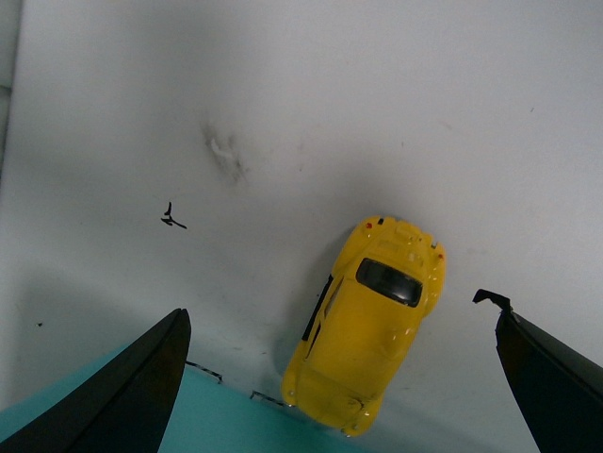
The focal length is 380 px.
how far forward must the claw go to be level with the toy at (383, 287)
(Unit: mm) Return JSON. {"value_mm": 38}
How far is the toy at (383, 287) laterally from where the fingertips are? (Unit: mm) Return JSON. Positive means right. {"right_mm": 23}
